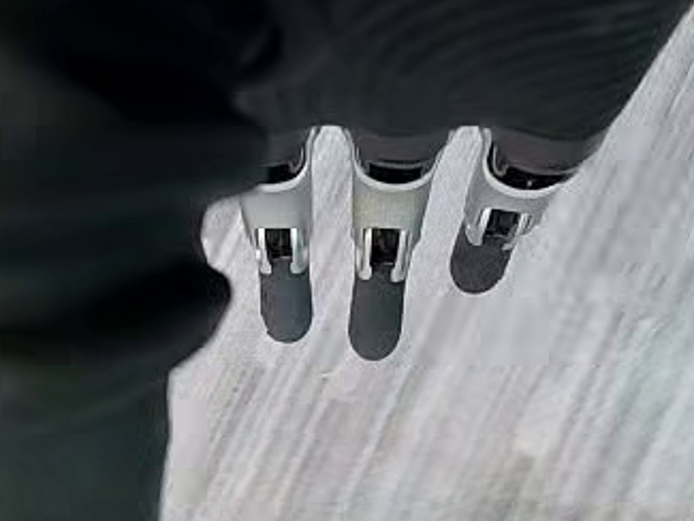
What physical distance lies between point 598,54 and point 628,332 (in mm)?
530

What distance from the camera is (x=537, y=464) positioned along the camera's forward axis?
21.05 inches

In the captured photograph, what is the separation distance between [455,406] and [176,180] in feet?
1.822

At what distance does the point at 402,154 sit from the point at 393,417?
507 mm

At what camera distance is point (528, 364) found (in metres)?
0.569

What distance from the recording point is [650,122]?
0.610 m

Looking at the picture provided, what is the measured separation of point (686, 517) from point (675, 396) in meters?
0.095

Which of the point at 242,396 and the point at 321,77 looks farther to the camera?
the point at 242,396

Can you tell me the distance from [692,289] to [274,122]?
1.817ft

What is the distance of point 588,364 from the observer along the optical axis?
1.807ft

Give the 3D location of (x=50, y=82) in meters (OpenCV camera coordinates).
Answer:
(-0.019, -0.011, 0.043)

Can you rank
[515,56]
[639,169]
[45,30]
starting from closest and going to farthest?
[45,30], [515,56], [639,169]

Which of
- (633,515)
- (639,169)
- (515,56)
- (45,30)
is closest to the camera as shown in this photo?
(45,30)

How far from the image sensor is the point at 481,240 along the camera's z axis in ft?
0.524

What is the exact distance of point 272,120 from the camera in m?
0.074

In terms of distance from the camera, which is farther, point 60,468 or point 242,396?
point 242,396

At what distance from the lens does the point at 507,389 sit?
0.567 metres

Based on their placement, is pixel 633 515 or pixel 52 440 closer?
pixel 52 440

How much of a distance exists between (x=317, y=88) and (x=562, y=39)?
2.4cm

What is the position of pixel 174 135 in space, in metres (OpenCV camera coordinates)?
(-0.013, -0.009, 0.050)

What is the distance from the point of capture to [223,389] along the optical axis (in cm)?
67.5

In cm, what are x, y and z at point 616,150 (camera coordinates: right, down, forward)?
(24.3, -9.7, 61.2)

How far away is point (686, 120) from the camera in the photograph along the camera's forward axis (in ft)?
1.965
